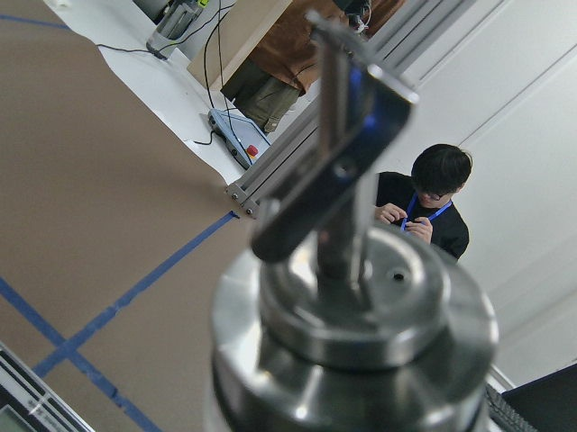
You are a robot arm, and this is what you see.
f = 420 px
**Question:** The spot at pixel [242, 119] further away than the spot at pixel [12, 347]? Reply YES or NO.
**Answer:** YES

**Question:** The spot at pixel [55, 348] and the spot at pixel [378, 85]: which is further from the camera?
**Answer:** the spot at pixel [55, 348]

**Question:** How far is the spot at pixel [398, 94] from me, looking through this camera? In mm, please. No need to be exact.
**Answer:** around 108 mm

